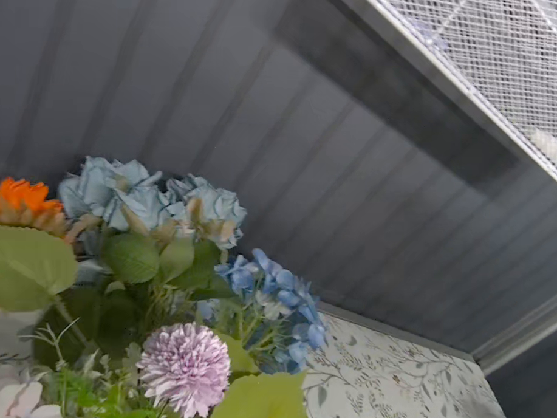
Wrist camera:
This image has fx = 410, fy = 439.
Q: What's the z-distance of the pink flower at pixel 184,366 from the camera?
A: 279 mm.
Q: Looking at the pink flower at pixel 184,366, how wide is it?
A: 65 mm.
